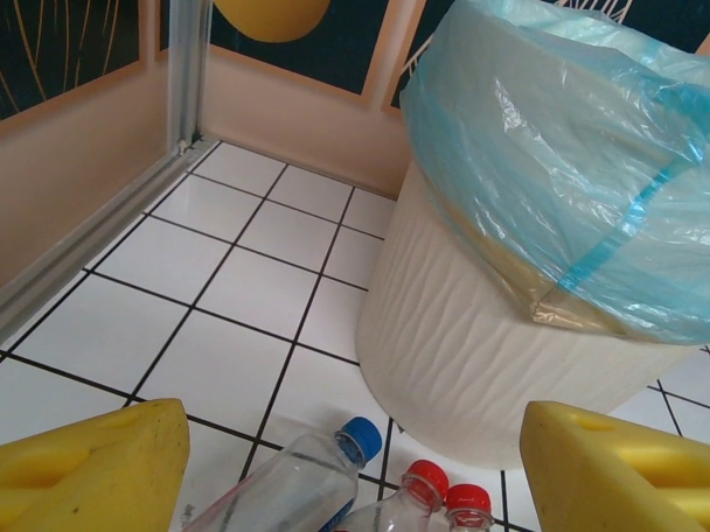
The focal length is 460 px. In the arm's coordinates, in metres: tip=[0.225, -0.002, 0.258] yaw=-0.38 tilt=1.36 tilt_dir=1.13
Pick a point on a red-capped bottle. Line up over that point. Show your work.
Red-capped bottle: pixel (468, 502)
Where the gripper would land: below the picture
Gap right in the picture ~ 0.140 m
Gap up in the picture ~ 0.084 m
Picture right, in the arm's axes = (cos(yaw), sin(yaw)) = (cos(-0.38), sin(-0.38)) = (0.929, -0.371)
Picture up, in the arm's axes = (-sin(yaw), cos(yaw)) = (0.371, 0.929)
Move = gap right * picture right + gap up * picture up = 0.140 * (0.929, -0.371) + 0.084 * (0.371, 0.929) = (0.161, 0.026) m
New position = tip + move = (0.225, -0.002) + (0.161, 0.026) = (0.386, 0.024) m
Distance to move = sqrt(0.161**2 + 0.026**2) = 0.163 m
Already lined up (within 0.02 m)? 0.163 >= 0.02, so no
